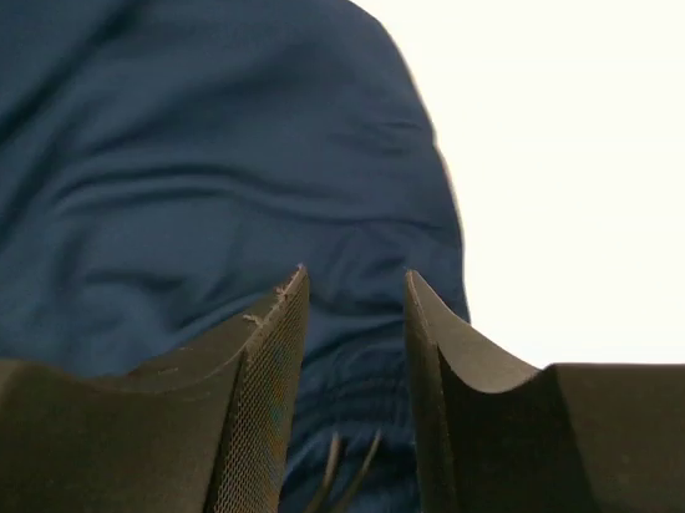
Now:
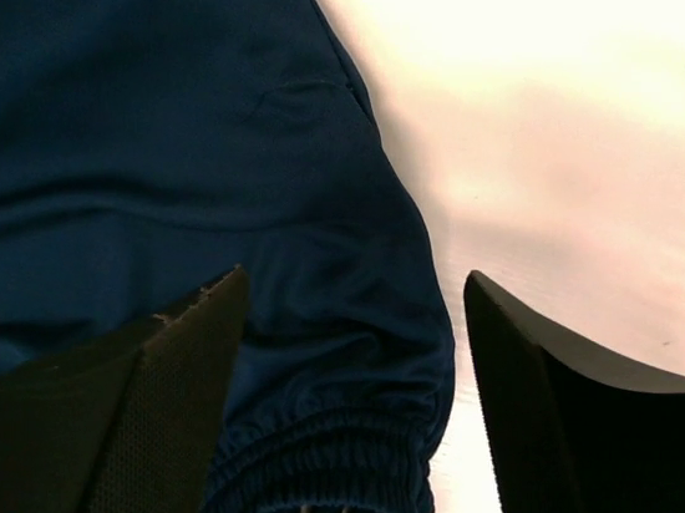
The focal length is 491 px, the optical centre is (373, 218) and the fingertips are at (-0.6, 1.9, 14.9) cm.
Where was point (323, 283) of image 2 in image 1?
[378, 270]
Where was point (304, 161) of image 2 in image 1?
[391, 176]
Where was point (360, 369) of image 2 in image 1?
[396, 343]
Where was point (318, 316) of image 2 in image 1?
[370, 297]
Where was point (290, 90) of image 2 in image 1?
[390, 125]
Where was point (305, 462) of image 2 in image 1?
[343, 411]
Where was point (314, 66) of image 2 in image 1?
[410, 112]
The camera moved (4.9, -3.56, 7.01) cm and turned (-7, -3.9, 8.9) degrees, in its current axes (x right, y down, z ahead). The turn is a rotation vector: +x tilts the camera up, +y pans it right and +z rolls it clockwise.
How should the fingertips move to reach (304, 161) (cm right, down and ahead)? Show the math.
Same point in image 1: (391, 176)
Lens distortion: small
Without the rotation = (391, 176) rotated by (7, 3.9, -8.9) degrees = (414, 110)
Shift in x = 414 - 304 = 110 px
Pixels from centre = 414 - 373 = 41 px
Depth = (focal length × move right - pixels from centre × move ahead) / shift = (491 × 4.9 - 41 × 7.01) / 110 = (2405.9 - 287.41) / 110 = 2118.49 / 110 = 19.3 cm
Right of the camera = (x - centre x) × depth / focal length = (304 - 373) × 19.3 / 491 = -2.7 cm
Down from the camera = (y - centre y) × depth / focal length = (161 - 218) × 19.3 / 491 = -2.2 cm
From the fingertips = (right, down, depth) - fingertips = (-2.7, -2.2, 19.3) - (-0.6, 1.9, 14.9) = (-2.1, -4.1, 4.4) cm
Would closing now pinch that exact spot? no
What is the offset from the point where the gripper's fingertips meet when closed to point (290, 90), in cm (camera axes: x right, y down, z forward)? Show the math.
Same point in image 1: (390, 125)
Lens distortion: small
Without the rotation = (390, 125) rotated by (7, 3.9, -8.9) degrees = (405, 57)
Shift in x = 405 - 290 = 115 px
Pixels from centre = 405 - 373 = 32 px
Depth = (focal length × move right - pixels from centre × move ahead) / shift = (491 × 4.9 - 32 × 7.01) / 115 = (2405.9 - 224.32) / 115 = 2181.58 / 115 = 19.0 cm
Right of the camera = (x - centre x) × depth / focal length = (290 - 373) × 19.0 / 491 = -3.2 cm
Down from the camera = (y - centre y) × depth / focal length = (90 - 218) × 19.0 / 491 = -5.0 cm
From the fingertips = (right, down, depth) - fingertips = (-3.2, -5.0, 19.0) - (-0.6, 1.9, 14.9) = (-2.6, -6.9, 4.1) cm
Would closing now pinch that exact spot? no
